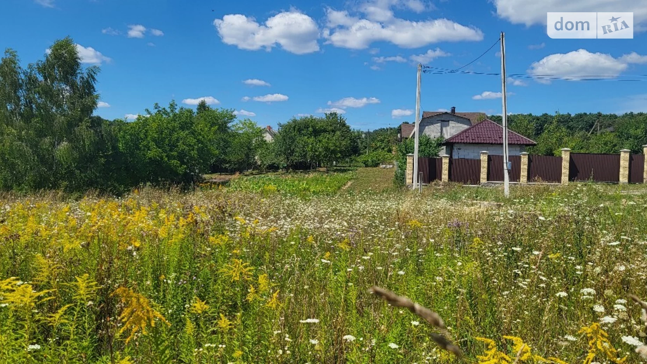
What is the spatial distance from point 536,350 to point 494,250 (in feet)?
8.99

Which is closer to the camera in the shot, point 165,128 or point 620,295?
point 620,295

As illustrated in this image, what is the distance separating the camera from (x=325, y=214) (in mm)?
8750

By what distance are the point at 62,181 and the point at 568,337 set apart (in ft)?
82.0

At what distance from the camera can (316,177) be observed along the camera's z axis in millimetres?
37312

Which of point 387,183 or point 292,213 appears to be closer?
point 292,213

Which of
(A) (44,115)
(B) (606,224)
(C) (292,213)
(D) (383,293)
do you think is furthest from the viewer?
(A) (44,115)

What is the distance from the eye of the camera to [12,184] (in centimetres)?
2094

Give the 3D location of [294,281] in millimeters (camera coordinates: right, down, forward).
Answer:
(-302, 1028, 4161)

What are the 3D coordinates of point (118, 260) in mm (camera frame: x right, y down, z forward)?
(-1916, 730, 3762)

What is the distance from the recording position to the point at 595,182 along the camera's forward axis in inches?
950

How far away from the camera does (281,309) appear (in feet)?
10.4

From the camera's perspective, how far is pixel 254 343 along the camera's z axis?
268 cm

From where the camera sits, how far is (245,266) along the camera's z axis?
4567mm

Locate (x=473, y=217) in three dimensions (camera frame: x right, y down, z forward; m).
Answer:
(3.05, 0.72, 8.21)

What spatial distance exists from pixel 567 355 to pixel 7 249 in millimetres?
5237

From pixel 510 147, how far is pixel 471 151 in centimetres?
286

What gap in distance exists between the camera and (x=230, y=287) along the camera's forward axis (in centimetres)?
359

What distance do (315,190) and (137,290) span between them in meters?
20.9

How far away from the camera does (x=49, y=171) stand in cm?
2175

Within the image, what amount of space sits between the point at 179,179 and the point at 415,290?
1054 inches

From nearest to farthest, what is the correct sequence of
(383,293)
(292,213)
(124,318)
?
(383,293) → (124,318) → (292,213)
